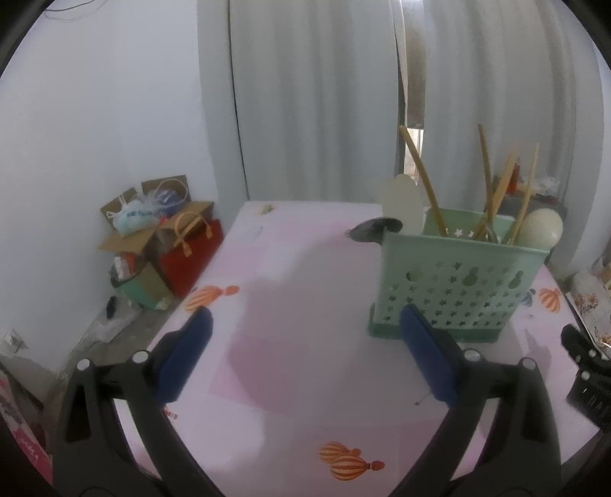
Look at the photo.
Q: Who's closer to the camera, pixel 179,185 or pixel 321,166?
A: pixel 179,185
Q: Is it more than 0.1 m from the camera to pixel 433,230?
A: yep
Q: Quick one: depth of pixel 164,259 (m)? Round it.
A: ~0.86 m
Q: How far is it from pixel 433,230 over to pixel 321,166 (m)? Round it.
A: ~1.04 m
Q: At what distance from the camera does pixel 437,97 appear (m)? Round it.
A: ~0.86 m
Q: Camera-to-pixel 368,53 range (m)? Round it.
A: ~0.80 m
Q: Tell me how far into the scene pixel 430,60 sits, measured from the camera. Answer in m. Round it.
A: ~0.76 m
